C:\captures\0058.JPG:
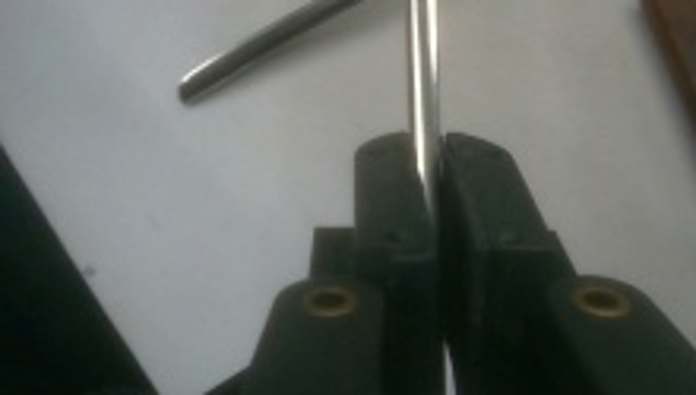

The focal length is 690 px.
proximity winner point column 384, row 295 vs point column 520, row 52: point column 384, row 295
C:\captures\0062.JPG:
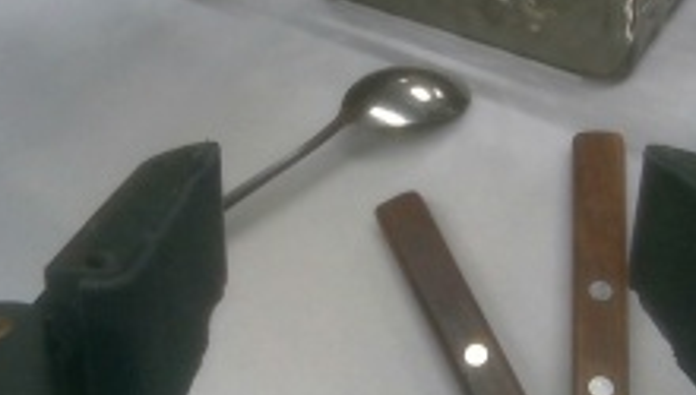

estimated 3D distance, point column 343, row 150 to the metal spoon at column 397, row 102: 2.6 centimeters
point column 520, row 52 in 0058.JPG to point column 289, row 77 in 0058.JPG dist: 6.2 centimeters
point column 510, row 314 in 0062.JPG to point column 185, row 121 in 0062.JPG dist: 15.6 centimeters
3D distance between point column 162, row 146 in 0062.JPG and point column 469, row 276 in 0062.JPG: 13.7 centimeters
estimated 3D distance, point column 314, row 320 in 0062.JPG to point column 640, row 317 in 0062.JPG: 9.3 centimeters
